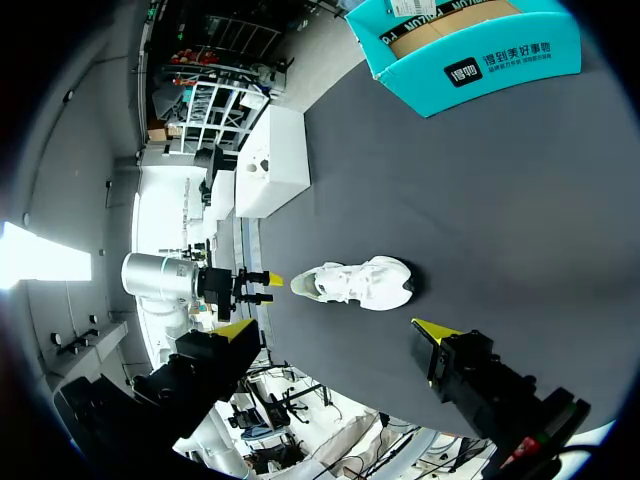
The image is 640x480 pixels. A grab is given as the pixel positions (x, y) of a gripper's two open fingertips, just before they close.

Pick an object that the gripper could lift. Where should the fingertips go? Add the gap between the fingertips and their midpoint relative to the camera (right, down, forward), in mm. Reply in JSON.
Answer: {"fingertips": [[345, 261], [345, 304]], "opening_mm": 90, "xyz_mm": [21, 76, 424]}

